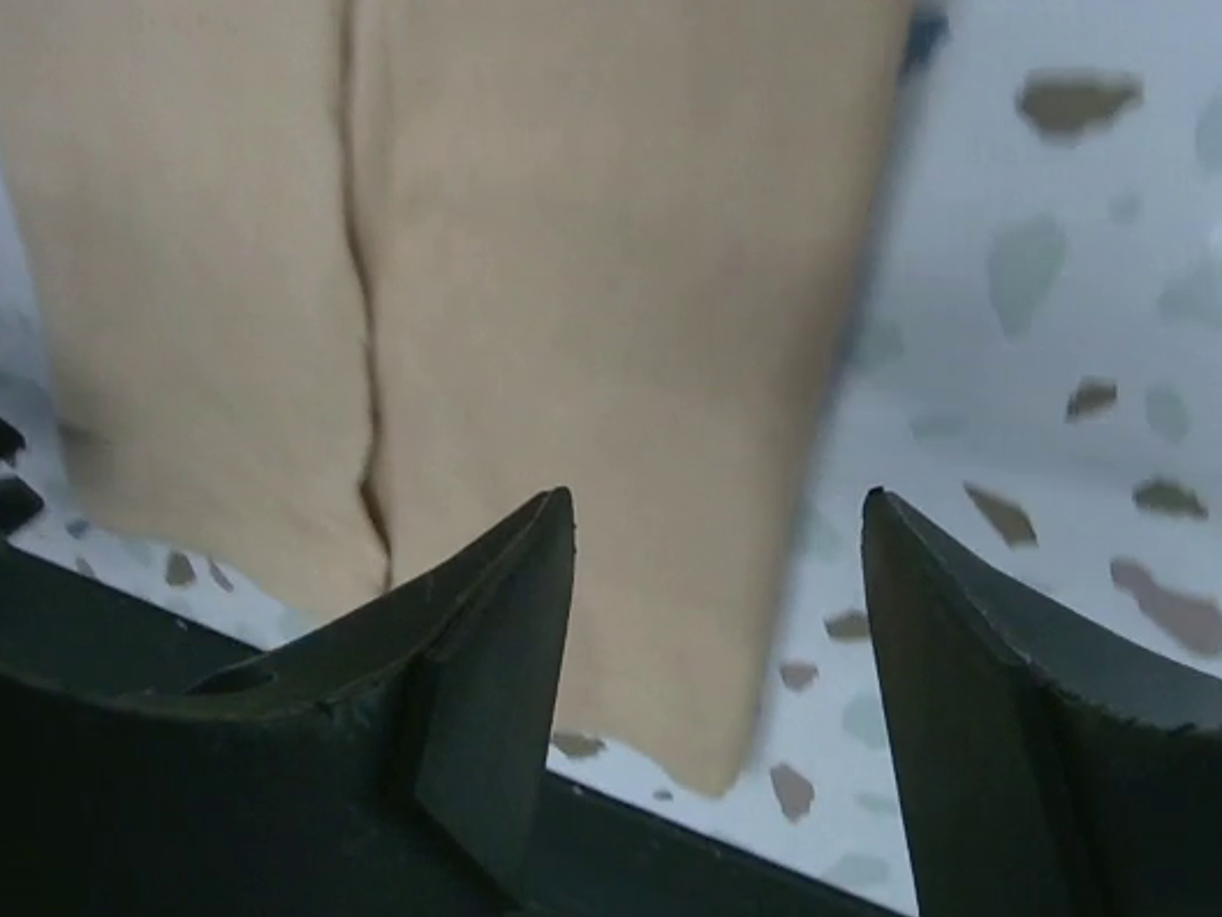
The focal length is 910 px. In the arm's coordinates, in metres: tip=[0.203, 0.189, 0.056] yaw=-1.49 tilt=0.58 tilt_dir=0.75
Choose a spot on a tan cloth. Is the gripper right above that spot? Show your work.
Tan cloth: at (630, 38)
Where the gripper would land: (806, 397)
Gap right in the picture ≈ -0.036 m
Gap up in the picture ≈ 0.069 m
Picture right, in the arm's axes = (cos(yaw), sin(yaw)) = (cos(-1.49), sin(-1.49)) = (0.081, -0.997)
Picture up, in the arm's axes = (-sin(yaw), cos(yaw)) = (0.997, 0.081)
Move = gap right × picture right + gap up × picture up = -0.036 × (0.081, -0.997) + 0.069 × (0.997, 0.081) = (0.066, 0.041) m
Target = tip + move = (0.203, 0.189) + (0.066, 0.041) = (0.269, 0.230) m
Length of the move = √(0.066² + 0.041²) = 0.078 m
Lined up (within 0.02 m)? 0.078 ≥ 0.02, so no
